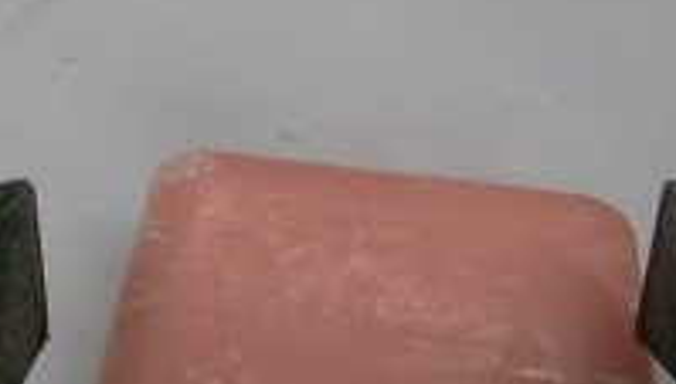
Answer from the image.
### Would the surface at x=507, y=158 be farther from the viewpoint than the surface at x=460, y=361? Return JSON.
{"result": true}

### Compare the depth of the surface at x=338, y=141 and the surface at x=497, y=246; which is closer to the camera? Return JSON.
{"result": "surface at x=497, y=246"}

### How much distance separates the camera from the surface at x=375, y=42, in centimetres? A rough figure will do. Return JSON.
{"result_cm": 17}

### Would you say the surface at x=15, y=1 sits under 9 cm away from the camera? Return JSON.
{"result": false}

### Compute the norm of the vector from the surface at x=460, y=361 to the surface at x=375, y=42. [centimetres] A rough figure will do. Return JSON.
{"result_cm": 9}

